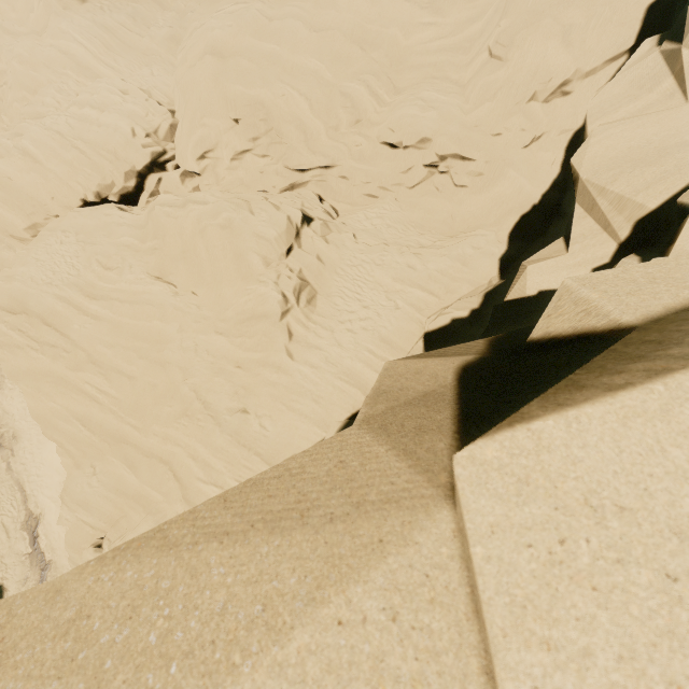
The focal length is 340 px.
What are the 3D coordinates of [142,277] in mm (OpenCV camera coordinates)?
(-9201, -3067, 15703)

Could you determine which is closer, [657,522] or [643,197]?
[657,522]

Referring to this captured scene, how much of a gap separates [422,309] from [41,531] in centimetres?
2439

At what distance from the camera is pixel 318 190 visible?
18.2 metres

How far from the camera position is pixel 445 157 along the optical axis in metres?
14.8

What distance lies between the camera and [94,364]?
15891 mm

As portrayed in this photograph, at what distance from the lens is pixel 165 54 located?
23.0m

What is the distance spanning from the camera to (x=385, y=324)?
519 inches

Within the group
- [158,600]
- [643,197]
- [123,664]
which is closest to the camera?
[123,664]

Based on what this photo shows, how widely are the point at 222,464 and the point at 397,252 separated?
34.8 ft

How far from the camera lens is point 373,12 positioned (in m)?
15.2

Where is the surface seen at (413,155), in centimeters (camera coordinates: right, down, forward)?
(312, -850, 1549)

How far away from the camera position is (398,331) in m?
13.3

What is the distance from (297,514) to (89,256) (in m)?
20.8

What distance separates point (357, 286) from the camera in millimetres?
13938

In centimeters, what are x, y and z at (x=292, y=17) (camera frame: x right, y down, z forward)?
(-235, -1472, 1552)

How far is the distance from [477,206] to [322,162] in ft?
25.0

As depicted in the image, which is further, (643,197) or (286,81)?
(286,81)

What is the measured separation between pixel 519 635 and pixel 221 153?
21717mm

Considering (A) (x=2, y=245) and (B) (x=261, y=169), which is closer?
(B) (x=261, y=169)

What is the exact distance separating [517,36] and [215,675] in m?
17.5

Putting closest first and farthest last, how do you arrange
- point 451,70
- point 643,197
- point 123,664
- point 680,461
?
point 680,461
point 123,664
point 643,197
point 451,70

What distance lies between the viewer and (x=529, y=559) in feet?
1.24
